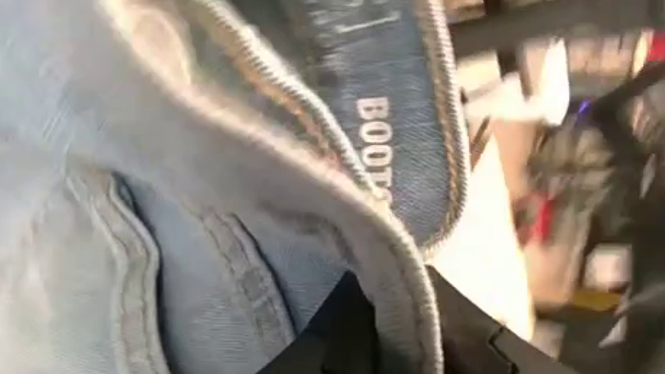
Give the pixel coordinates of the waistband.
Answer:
[417, 258]

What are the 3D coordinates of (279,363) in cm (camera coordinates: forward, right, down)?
(6.2, -0.7, 2.4)

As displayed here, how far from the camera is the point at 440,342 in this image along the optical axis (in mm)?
71

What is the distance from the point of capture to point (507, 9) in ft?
1.564

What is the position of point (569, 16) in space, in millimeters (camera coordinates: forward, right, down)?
(454, 230, -165)

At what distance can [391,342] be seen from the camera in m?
0.074

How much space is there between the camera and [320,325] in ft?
0.238

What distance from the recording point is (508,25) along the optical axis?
47.5 cm

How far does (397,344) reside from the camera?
0.241ft

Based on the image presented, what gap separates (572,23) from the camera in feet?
1.492

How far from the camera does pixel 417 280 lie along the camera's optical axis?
7.4cm

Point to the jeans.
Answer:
(167,235)
